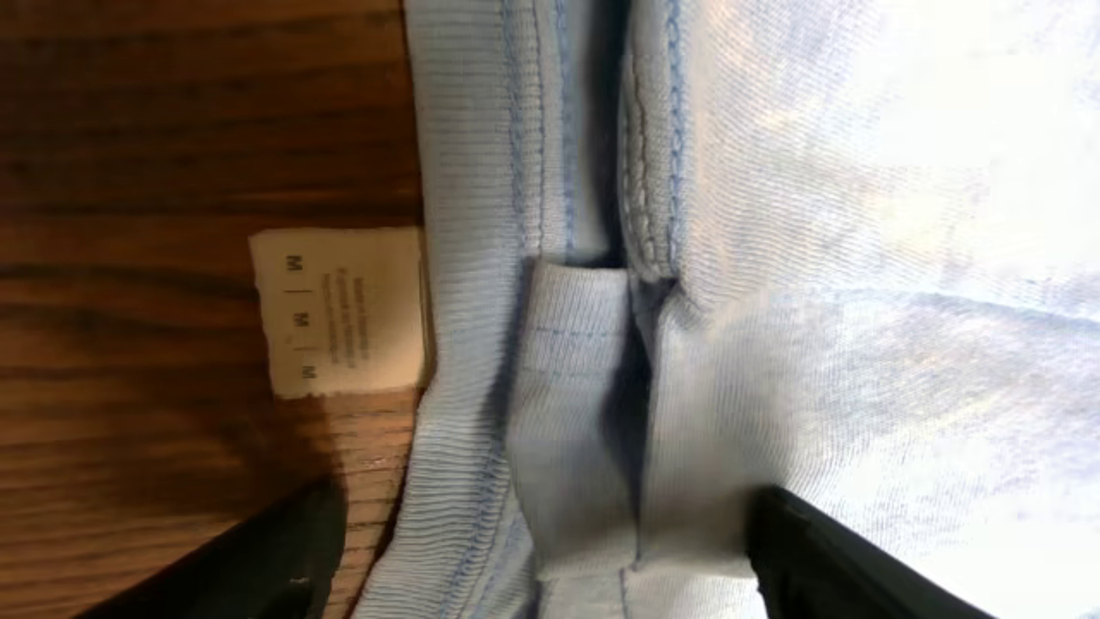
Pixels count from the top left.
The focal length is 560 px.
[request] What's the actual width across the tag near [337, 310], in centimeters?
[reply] 2.4 cm
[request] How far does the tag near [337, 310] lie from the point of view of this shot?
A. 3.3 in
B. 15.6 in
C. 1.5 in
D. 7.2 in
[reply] A. 3.3 in
